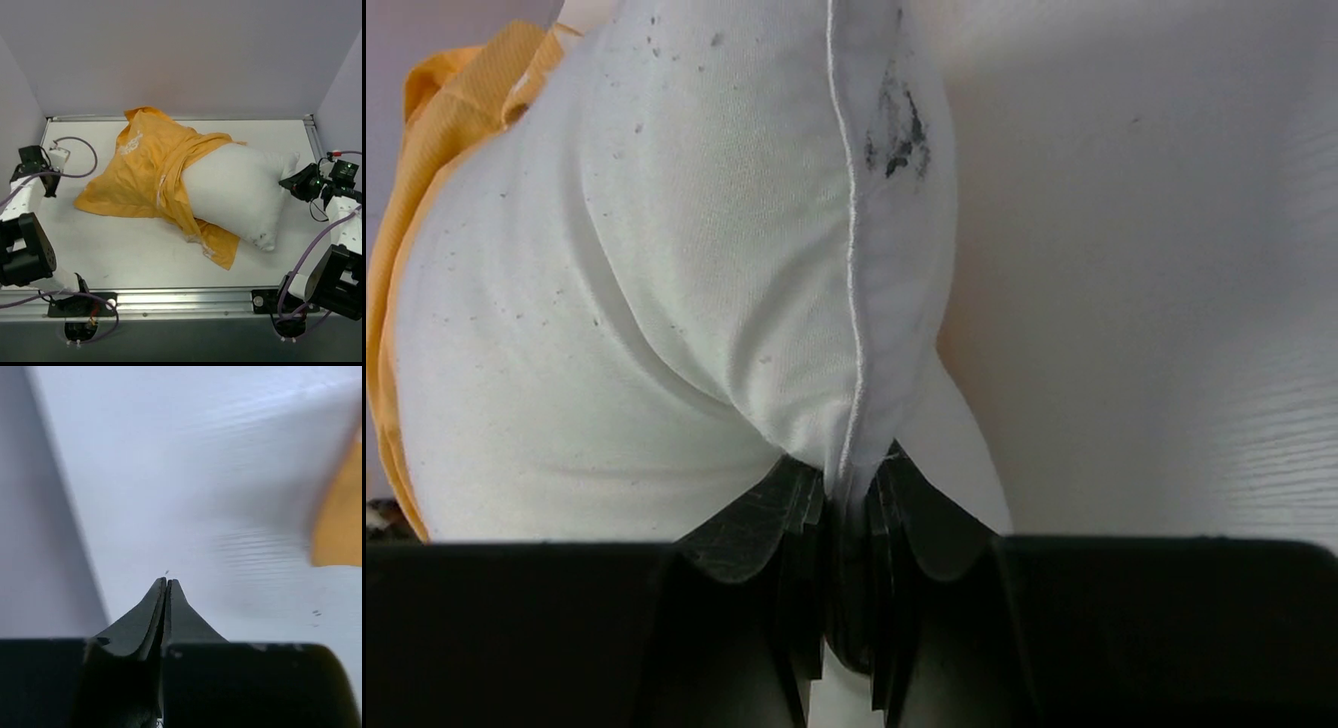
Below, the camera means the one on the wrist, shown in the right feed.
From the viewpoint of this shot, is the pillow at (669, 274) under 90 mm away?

no

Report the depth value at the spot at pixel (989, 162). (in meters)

0.259 m

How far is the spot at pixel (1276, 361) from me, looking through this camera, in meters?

0.196 m

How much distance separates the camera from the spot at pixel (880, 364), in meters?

0.114 m

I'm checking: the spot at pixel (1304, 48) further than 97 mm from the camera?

yes

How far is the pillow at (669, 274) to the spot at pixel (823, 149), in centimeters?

4.8 cm

